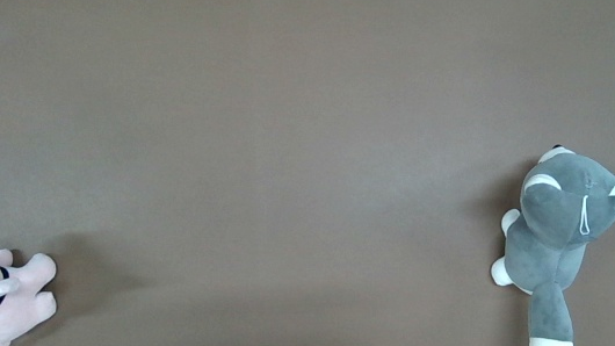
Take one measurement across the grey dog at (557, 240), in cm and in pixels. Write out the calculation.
Actual span ~ 21.1 cm
Edge pixels: (527, 311), (593, 160)
Span in pixels = sqrt((593 - 527)**2 + (311 - 160)**2) = 165 px
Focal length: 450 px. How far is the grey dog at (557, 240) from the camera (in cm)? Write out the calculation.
Distance from the camera = focal length * actual span / span in pixels = 450 * 21.1 / 165 = 57.5 cm
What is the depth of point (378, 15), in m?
0.67
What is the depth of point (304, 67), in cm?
66.2
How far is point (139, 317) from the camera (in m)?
0.64
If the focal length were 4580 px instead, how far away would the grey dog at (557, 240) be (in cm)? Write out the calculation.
Distance from the camera = focal length * actual span / span in pixels = 4580 * 21.1 / 165 = 585.7 cm
